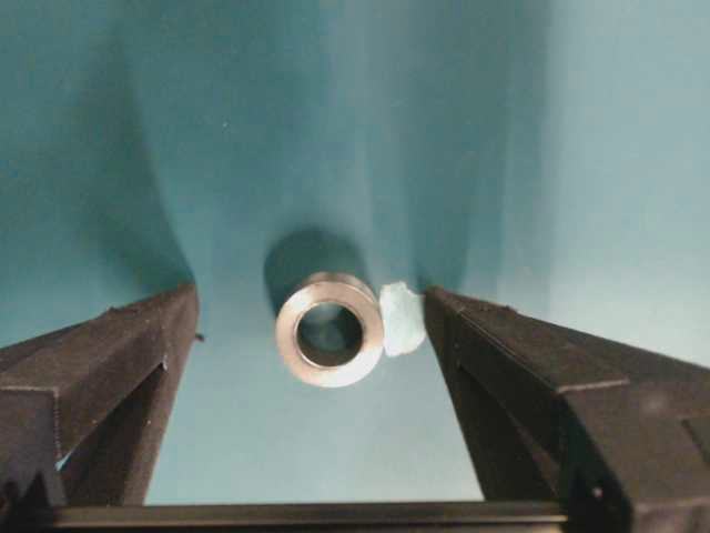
| the surface at (549, 84) depth value | 15.3 cm |
| real distance the surface at (672, 126) to the surface at (697, 341) | 5.2 cm |
| measured distance the surface at (394, 380) to the surface at (251, 132) | 6.9 cm |
